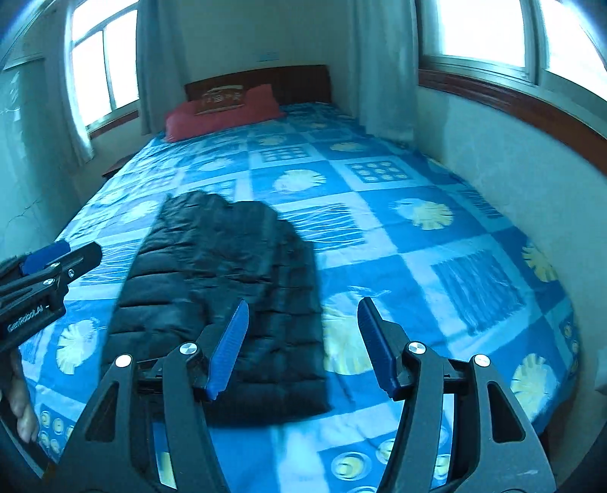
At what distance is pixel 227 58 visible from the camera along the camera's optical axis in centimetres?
134.5

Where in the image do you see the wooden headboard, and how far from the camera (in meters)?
[296,82], 1.535 meters

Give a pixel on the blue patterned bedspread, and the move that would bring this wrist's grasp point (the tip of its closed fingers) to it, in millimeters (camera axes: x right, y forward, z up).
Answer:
(417,266), offset (189, 231, 1)

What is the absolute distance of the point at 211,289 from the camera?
222 mm

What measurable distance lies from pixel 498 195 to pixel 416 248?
0.34m

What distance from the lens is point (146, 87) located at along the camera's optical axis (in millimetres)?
1208

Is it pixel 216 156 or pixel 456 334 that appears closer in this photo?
pixel 456 334

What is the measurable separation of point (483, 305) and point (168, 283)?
0.44 metres

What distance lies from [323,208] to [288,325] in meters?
0.33

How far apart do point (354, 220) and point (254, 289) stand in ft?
0.96

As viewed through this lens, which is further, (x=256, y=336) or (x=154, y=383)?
(x=256, y=336)

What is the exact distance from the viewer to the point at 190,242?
260mm

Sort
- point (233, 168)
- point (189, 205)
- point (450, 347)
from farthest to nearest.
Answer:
point (233, 168) → point (189, 205) → point (450, 347)

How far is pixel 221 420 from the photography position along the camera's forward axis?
0.17 metres

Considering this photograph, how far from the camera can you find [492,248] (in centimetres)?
36.6

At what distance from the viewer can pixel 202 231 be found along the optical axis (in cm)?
27.6

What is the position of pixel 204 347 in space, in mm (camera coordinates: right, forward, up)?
(-36, 73, -37)

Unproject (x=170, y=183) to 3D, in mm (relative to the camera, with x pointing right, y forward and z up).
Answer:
(-470, 701, 214)

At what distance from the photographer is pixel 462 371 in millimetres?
62
